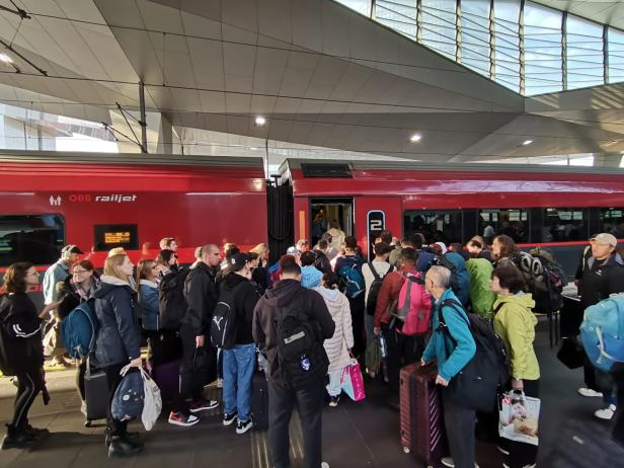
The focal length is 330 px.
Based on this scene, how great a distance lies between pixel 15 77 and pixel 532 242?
16187 millimetres

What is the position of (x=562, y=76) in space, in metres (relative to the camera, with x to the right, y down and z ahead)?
(12.84, -8.07, 16.95)

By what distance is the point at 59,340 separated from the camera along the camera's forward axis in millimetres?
4250

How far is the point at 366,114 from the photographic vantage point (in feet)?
46.5

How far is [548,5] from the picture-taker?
1711 cm

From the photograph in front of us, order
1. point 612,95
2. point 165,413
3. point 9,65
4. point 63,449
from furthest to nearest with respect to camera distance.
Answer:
point 612,95 > point 9,65 > point 165,413 > point 63,449

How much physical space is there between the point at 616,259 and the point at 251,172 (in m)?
5.47

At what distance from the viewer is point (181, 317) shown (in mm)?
3291

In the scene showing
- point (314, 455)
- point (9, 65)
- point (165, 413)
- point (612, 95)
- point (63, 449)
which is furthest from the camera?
point (612, 95)

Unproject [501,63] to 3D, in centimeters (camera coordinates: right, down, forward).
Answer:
(914, -821, 1592)

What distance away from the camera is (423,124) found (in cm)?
1562

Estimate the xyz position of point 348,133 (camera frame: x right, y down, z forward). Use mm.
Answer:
(1869, -5095, 16734)

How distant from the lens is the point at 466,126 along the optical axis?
1606cm

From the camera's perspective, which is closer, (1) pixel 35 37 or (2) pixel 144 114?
(1) pixel 35 37

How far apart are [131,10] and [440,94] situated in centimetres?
1033

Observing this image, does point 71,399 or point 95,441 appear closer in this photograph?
point 95,441

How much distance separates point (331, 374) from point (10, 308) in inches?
117

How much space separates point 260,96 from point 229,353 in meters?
10.8

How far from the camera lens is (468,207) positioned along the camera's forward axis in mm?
7645

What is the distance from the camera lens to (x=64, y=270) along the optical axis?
462 centimetres

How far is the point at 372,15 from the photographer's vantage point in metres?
12.3

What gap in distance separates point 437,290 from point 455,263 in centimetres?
149

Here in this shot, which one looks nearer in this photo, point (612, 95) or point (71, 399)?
point (71, 399)
